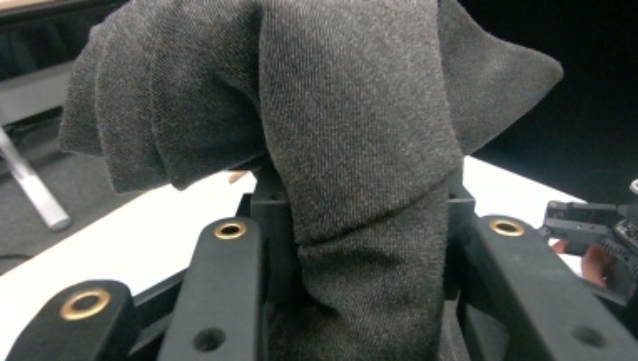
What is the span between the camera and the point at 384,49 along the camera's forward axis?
0.073 meters

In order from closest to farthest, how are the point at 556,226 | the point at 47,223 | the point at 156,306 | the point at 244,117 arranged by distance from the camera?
the point at 156,306 < the point at 244,117 < the point at 556,226 < the point at 47,223

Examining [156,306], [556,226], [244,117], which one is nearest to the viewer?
[156,306]

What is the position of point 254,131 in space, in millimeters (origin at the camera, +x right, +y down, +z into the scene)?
(-16, -13, 93)

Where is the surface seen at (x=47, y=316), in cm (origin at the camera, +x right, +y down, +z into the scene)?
(-4.2, 2.1, 5.6)

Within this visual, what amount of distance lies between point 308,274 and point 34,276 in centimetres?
47.1

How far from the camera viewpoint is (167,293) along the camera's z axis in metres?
0.070

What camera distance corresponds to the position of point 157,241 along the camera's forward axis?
0.437 m

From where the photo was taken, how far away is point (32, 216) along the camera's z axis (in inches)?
54.96

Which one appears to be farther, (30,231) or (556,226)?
(30,231)

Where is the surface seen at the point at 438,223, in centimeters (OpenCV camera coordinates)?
(2.5, 0.9, 7.7)

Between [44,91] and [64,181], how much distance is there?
14.76 inches

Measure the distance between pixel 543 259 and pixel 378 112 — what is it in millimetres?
41

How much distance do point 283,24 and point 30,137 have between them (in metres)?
2.206

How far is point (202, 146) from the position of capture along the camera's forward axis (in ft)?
0.299

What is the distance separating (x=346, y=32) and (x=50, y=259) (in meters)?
0.502

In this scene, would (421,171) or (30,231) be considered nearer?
(421,171)

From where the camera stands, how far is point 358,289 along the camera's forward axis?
0.076 m

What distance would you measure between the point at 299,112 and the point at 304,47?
0.041 ft

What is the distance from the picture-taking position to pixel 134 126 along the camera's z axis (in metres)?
0.087

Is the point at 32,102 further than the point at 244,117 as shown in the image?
Yes

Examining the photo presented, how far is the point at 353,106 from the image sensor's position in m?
0.071

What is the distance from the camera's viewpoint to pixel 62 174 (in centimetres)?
156.5
